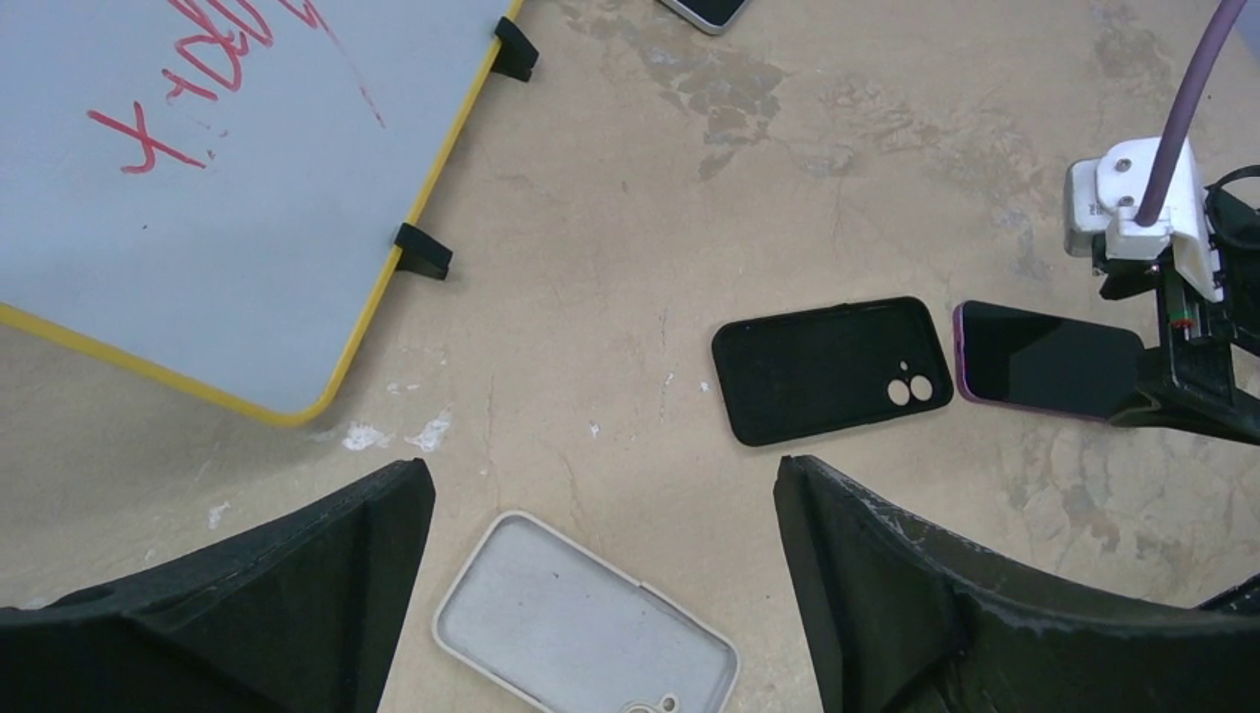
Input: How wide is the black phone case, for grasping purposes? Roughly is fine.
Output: 8 cm
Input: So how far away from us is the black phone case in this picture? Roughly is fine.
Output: 40 cm
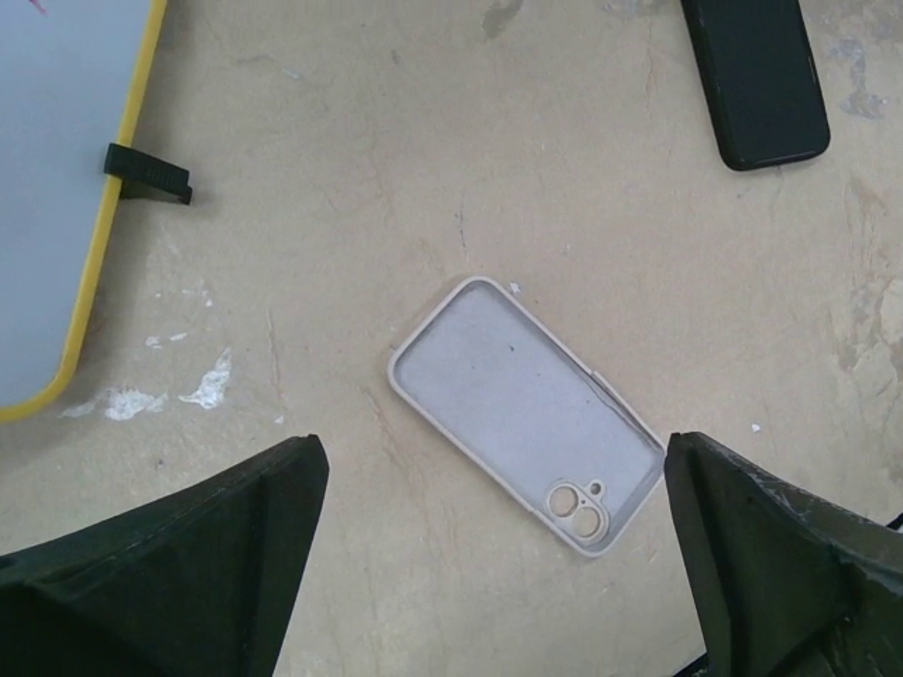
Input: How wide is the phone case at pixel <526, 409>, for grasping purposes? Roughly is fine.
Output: 8 cm
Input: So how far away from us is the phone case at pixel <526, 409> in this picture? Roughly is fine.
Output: 32 cm
